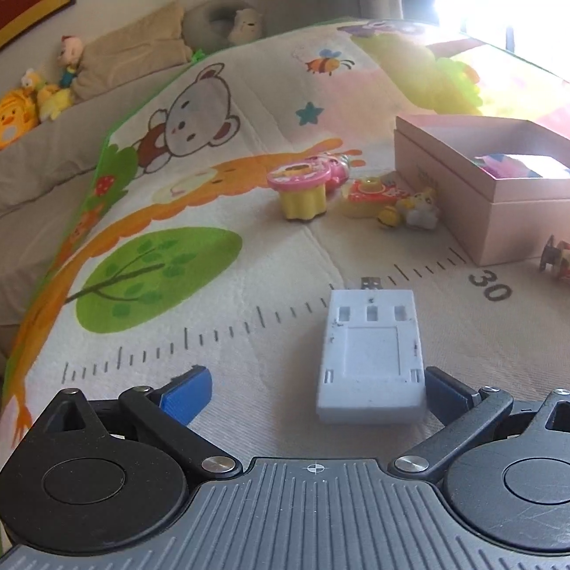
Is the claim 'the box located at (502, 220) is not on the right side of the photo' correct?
no

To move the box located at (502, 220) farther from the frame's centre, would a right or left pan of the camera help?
left

